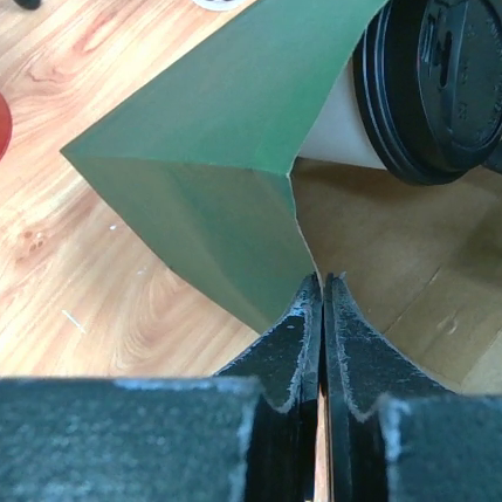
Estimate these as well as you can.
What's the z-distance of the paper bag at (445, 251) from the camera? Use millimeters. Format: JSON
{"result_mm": 222}

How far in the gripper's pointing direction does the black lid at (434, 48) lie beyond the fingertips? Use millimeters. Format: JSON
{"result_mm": 74}

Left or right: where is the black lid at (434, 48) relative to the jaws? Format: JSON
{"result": "right"}

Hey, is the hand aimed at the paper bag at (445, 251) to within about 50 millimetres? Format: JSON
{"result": false}

